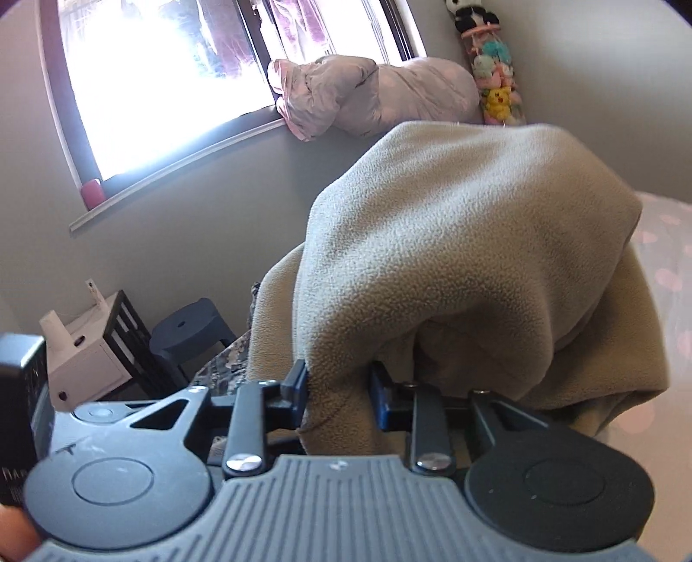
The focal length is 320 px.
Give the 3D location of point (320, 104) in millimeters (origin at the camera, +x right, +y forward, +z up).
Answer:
(-73, 951, 626)

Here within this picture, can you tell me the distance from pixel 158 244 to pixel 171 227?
78 millimetres

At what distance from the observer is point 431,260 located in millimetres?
99

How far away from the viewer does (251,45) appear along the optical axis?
3.286 ft

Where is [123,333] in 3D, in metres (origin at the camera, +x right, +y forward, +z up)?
(-0.660, 0.812, -0.124)

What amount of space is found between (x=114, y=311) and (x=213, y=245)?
1.500 ft

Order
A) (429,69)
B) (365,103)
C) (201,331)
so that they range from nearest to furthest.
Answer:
(201,331) → (365,103) → (429,69)

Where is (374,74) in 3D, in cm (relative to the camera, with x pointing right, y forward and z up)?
(12.2, 102.3, 82.8)

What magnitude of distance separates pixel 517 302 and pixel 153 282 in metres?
1.22

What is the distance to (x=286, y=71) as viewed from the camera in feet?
3.18

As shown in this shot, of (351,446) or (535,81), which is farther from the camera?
(535,81)

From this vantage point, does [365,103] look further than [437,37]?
No

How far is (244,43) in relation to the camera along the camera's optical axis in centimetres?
100.9

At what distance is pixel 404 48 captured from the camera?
52.33 inches

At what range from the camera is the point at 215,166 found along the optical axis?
1057mm

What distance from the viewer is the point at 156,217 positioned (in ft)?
3.29

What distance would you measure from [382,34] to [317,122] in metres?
0.94

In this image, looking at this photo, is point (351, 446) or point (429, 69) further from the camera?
point (429, 69)

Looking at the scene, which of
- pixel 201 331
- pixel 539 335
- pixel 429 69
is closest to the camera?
pixel 539 335

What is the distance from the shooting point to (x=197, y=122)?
3.452ft

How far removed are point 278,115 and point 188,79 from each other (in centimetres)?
41.6

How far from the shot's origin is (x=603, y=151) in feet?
3.83

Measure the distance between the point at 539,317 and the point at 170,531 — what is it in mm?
120
